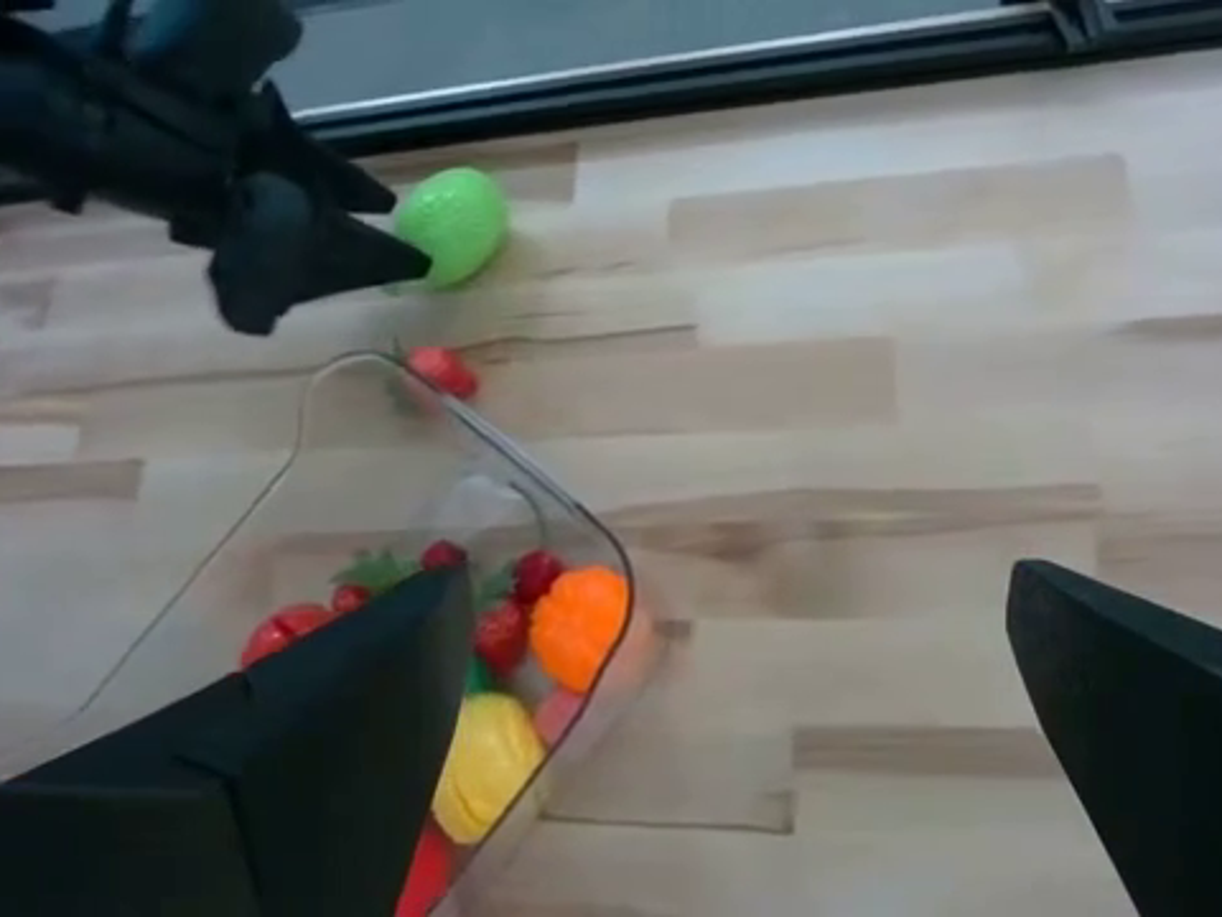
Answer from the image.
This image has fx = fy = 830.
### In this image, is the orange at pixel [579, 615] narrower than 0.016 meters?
no

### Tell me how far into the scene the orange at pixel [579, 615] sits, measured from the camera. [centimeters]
Maybe 34.7 centimeters.

